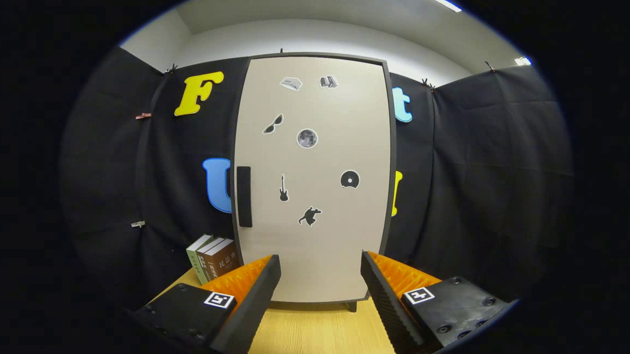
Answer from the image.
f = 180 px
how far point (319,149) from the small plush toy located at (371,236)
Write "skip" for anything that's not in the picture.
skip

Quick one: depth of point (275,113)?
Its depth is about 35.7 cm.

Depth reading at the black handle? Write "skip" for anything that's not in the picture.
Close to 36.1 cm.

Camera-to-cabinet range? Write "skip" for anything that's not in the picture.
Around 38.8 cm.

